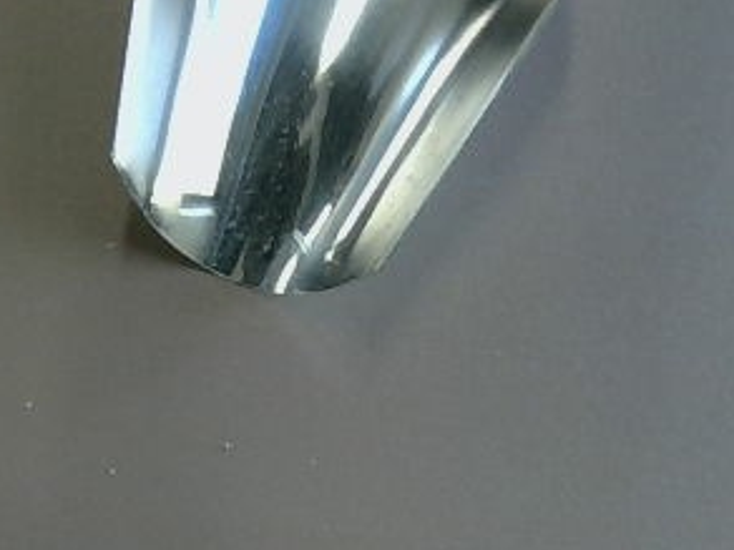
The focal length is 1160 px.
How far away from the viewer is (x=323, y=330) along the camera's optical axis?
0.928 feet

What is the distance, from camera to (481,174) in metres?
0.290

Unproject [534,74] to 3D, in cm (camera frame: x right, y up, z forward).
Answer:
(4.0, 4.8, 29.4)

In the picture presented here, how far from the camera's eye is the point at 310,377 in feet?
0.922

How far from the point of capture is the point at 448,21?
0.269 meters

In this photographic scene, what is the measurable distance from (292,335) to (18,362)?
0.068 m

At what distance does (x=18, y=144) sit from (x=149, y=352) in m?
0.062

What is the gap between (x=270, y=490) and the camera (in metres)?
0.276

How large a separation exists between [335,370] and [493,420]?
39 mm

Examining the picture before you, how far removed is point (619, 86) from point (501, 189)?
3.7cm

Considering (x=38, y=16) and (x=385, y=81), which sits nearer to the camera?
(x=385, y=81)

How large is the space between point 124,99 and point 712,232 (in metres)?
0.142

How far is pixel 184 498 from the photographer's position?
10.82 inches

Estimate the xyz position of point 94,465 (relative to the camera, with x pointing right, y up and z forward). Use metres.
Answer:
(-0.066, -0.046, 0.275)

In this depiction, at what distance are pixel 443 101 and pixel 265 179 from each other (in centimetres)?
4.4

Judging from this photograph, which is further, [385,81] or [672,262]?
[672,262]

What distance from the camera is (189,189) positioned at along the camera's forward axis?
271 millimetres

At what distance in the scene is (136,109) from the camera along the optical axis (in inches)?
10.42

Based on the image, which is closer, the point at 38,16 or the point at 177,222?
the point at 177,222

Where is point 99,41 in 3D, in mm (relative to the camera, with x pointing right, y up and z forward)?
(-67, 58, 292)

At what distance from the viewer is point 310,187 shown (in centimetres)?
26.9
